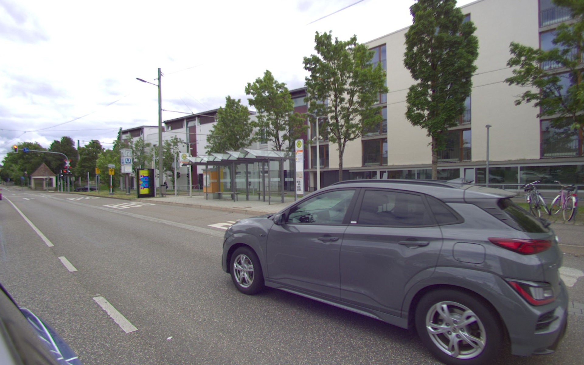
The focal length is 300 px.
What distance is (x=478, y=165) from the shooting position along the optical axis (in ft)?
67.8

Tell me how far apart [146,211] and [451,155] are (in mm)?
23459

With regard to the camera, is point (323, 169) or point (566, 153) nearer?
point (566, 153)

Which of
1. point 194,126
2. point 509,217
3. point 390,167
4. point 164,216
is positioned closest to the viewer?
point 509,217

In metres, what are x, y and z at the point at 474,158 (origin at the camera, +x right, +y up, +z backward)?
(13.45, 1.59, -21.80)

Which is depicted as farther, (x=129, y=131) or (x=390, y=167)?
(x=129, y=131)

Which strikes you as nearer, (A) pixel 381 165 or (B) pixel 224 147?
(A) pixel 381 165

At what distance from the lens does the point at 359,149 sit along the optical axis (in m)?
28.6

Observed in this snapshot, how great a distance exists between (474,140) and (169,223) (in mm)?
21091

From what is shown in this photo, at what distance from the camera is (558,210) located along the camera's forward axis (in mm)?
2167

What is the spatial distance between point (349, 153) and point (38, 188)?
76.5 meters

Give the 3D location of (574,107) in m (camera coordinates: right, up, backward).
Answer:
(14.20, 3.53, -15.00)

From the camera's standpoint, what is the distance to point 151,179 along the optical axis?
25060 mm

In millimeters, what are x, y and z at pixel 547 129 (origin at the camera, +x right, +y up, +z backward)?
(18049, 3518, -21019)

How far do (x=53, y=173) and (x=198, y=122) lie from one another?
2056 inches

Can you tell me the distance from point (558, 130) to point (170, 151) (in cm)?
4687

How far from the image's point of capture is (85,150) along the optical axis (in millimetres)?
61086

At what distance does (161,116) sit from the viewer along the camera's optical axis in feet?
80.8

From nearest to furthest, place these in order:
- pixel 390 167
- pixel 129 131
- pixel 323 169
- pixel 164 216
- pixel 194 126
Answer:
pixel 164 216
pixel 390 167
pixel 323 169
pixel 194 126
pixel 129 131

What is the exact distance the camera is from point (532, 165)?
1860 centimetres

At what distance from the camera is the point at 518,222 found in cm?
262

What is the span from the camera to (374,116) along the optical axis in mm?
20900

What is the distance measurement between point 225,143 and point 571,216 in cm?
3551
